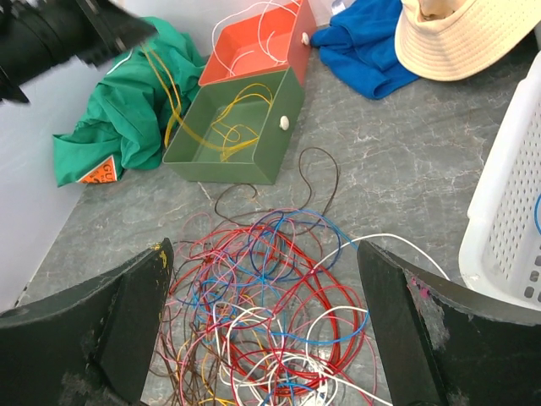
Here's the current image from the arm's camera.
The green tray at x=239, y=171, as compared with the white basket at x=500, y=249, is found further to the left in the image.
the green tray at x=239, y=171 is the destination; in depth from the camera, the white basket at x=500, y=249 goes farther
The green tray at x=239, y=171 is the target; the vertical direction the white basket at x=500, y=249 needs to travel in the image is up.
